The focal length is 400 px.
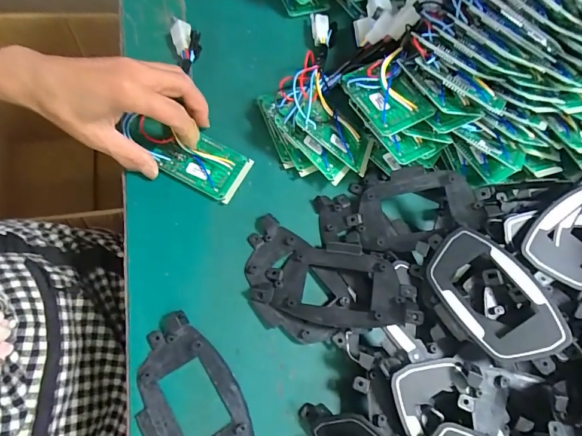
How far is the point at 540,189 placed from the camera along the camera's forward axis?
346 millimetres

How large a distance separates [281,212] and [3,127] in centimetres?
102.4

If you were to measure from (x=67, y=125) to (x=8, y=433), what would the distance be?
0.793 feet

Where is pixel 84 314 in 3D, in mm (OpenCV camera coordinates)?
(-208, 97, 398)

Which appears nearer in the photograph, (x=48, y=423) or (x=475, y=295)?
(x=475, y=295)

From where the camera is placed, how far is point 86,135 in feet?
1.022

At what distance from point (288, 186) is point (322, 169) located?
0.115 ft

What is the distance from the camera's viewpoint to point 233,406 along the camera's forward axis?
0.295 meters

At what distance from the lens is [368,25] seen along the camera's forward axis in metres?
0.392

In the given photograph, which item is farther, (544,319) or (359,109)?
(359,109)

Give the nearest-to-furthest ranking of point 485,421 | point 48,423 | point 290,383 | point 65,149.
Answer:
point 485,421 < point 290,383 < point 48,423 < point 65,149

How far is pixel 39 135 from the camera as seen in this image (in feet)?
3.440

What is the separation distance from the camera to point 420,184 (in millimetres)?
342

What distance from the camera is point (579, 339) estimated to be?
0.888 feet

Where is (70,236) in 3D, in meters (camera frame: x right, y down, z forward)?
(-0.262, 0.022, 0.470)

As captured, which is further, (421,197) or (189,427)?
(421,197)

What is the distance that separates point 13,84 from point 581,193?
0.441m

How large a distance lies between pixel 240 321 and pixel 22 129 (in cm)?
102.7

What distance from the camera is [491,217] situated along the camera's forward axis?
1.034 ft

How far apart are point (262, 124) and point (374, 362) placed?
0.233 metres

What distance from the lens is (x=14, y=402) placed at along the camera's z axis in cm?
30.9

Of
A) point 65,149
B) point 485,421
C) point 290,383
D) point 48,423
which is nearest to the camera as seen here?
point 485,421

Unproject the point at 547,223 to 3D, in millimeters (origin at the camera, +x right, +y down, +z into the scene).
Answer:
(195, 4, 303)
